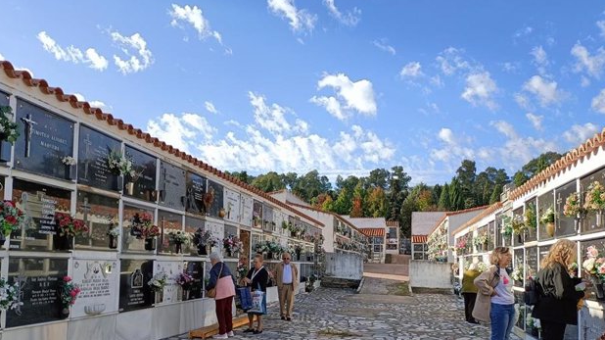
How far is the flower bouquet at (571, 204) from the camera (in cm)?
616.4
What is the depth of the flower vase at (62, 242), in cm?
555.9
